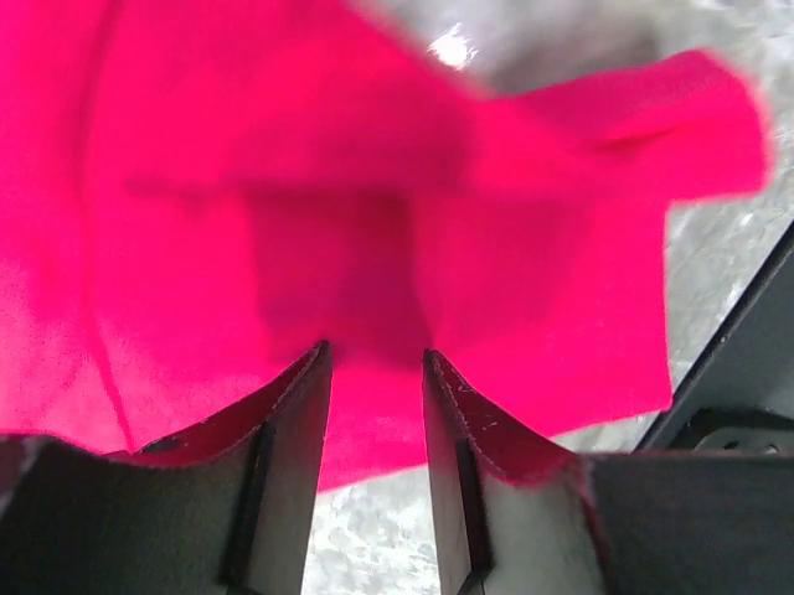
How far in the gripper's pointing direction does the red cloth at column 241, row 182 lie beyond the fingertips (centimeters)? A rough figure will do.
2
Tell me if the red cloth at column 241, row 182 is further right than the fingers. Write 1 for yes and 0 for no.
0
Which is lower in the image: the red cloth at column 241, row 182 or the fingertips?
the fingertips
